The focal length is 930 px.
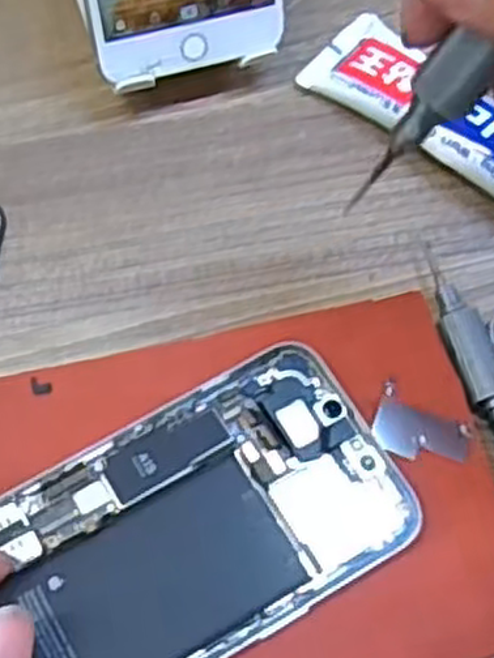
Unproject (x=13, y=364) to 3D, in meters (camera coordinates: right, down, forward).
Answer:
(-0.085, 0.013, 0.331)

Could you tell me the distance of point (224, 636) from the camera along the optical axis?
25.9 cm

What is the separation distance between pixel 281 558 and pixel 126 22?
20.4cm

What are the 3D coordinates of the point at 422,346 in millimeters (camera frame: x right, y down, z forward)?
(56, 6, 307)

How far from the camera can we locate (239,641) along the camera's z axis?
0.847ft

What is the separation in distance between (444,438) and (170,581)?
9.7cm

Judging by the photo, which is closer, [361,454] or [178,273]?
[361,454]

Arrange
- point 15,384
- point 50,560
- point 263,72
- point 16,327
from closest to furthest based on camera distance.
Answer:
point 50,560
point 15,384
point 16,327
point 263,72

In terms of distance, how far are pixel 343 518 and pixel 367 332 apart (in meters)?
0.064

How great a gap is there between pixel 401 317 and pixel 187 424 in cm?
8.1

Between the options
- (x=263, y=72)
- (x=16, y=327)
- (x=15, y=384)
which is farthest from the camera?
(x=263, y=72)

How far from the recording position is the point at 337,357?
0.298 m

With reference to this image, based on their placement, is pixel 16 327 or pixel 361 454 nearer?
pixel 361 454

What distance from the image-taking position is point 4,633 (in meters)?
0.226

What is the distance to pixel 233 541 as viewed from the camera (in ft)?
0.885

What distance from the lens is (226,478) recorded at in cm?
27.6

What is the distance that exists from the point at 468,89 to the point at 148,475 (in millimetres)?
138

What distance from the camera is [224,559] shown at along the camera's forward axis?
26.8 cm

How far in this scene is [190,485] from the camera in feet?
0.901

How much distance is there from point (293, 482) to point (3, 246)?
0.150m

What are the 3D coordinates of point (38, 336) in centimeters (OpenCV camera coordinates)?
(-7.7, 0.3, 33.6)

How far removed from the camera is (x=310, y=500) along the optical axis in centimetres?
27.5

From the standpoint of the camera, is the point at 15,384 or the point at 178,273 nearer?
the point at 15,384
